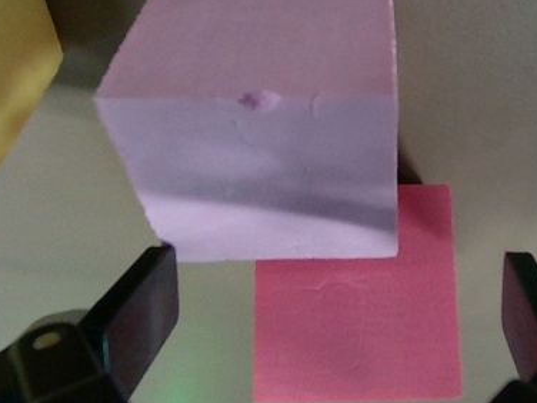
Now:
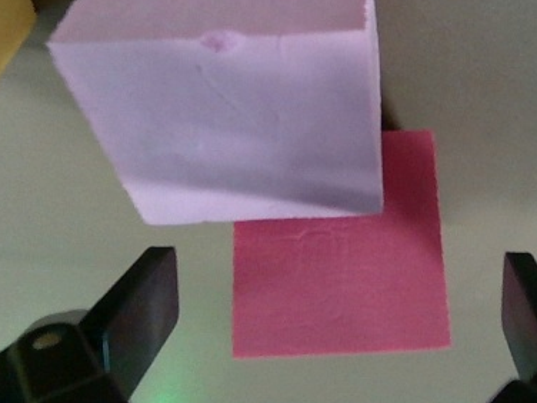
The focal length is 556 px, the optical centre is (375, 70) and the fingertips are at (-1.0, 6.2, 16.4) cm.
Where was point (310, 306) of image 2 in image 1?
[329, 355]
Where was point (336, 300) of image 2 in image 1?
[354, 350]
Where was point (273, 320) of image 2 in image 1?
[293, 369]
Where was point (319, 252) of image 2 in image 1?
[337, 303]
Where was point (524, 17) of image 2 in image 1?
[534, 51]
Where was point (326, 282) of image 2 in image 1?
[344, 332]
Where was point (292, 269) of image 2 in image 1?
[311, 319]
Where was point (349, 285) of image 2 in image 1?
[366, 335]
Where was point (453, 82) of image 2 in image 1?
[463, 115]
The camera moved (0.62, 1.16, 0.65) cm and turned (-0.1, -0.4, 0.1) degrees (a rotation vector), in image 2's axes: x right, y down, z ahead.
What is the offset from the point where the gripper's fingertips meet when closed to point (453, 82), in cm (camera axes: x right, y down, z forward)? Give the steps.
Match in image 1: (463, 115)
Lens distortion: small
With the camera's turn undone = (463, 115) rotated by (0.1, 0.4, -0.1) degrees = (467, 114)
Disparity in y = 114 - 82 = 32 px
Pixels from centre = 114 - 70 = 44 px
Depth = (focal length × move down - pixels from centre × move ahead) / disparity = (556 × 1.16 - 44 × 0.65) / 32 = (644.96 - 28.6) / 32 = 616.36 / 32 = 19.3 cm
Right of the camera = (x - centre x) × depth / focal length = (453 - 375) × 19.3 / 556 = 2.7 cm
Down from the camera = (y - centre y) × depth / focal length = (82 - 70) × 19.3 / 556 = 0.4 cm
From the fingertips = (right, down, depth) - fingertips = (2.7, 0.4, 19.3) - (-1.0, 6.2, 16.4) = (3.7, -5.8, 2.9) cm
Between the fingers? no
